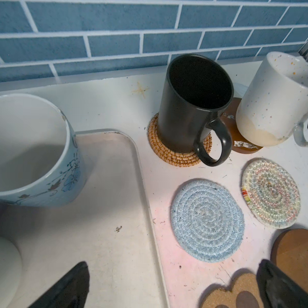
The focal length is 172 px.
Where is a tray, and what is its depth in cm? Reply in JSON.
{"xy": [114, 186], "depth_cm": 23.9}
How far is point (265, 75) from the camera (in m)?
0.214
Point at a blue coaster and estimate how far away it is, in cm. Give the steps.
Position in the image: (207, 221)
Endpoints: (177, 241), (235, 200)
Size in the image = sqrt((235 - 177)^2 + (241 - 200)^2) = 71 px
Actual size ≈ 10.5 cm
Distance from the camera = focal length * actual size / size in the image = 172 * 10.5 / 71 = 25.4 cm
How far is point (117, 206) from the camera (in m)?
0.231
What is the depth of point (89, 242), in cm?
20.8
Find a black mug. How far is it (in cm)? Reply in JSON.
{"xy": [188, 106], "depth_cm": 18.7}
